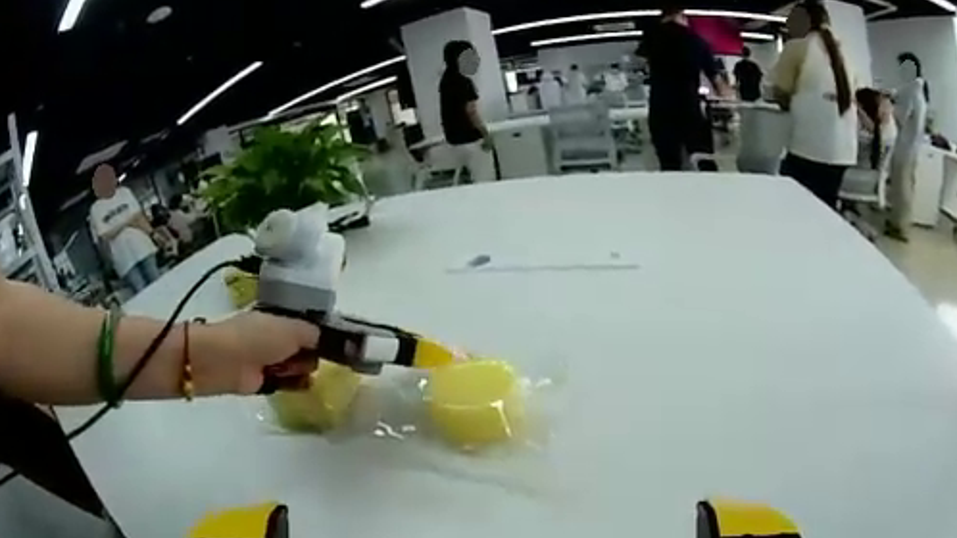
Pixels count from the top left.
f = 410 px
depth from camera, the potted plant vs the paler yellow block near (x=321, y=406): farther
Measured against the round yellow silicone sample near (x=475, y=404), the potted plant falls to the left in the image.
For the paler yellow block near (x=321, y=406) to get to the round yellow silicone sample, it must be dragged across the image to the right.
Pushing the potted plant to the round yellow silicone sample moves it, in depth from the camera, closer
